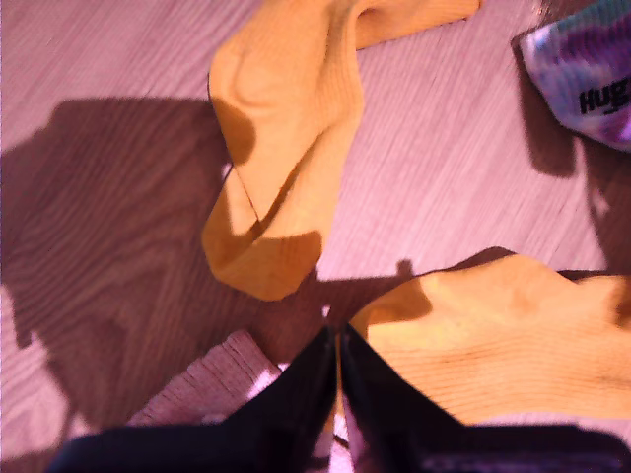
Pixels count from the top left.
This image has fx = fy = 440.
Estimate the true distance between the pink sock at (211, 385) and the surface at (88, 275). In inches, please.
3.0
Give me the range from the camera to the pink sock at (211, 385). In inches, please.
7.6
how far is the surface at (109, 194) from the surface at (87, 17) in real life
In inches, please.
3.5
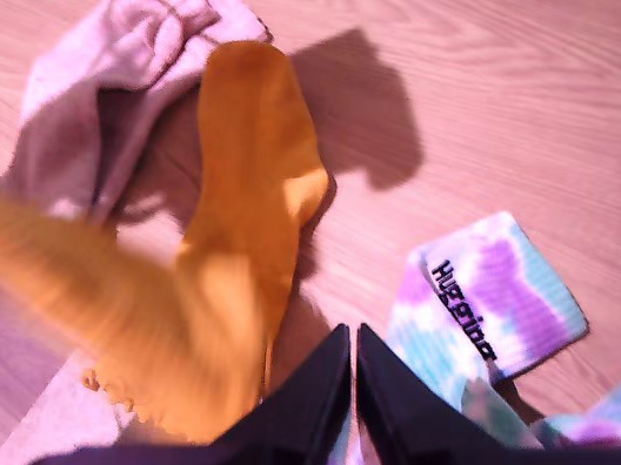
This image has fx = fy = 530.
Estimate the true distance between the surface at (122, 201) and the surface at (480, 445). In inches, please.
11.8
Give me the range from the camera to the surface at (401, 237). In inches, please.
11.2
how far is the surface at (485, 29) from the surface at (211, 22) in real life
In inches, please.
7.2
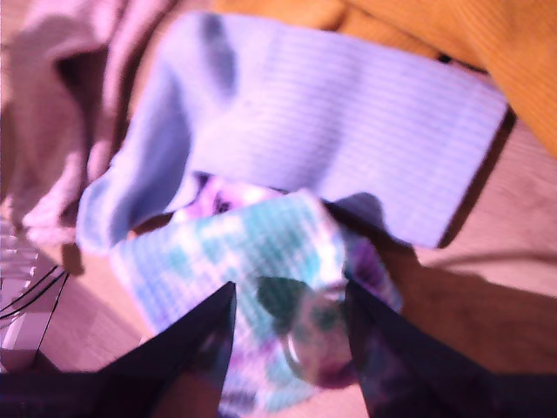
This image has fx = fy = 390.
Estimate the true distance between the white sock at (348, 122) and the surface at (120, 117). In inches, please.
6.6
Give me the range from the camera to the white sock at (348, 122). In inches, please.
6.5
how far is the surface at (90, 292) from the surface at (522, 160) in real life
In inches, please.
9.8
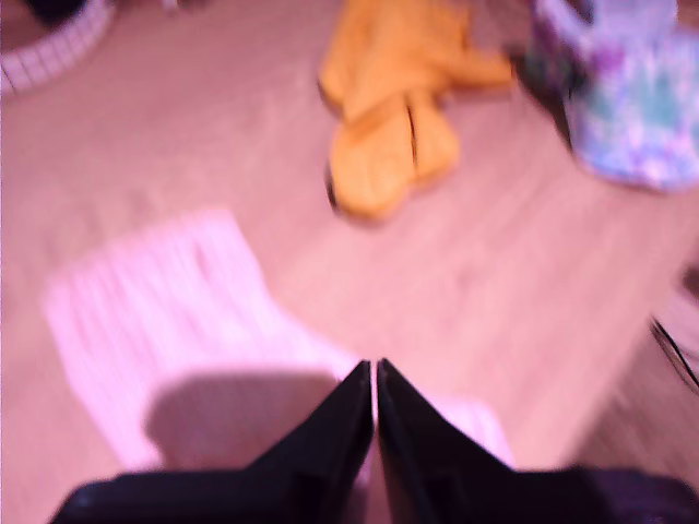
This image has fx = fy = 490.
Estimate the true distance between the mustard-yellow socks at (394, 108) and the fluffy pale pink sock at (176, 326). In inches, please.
7.2
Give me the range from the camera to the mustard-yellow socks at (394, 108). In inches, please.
12.1
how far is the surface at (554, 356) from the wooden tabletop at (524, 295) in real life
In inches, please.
1.5
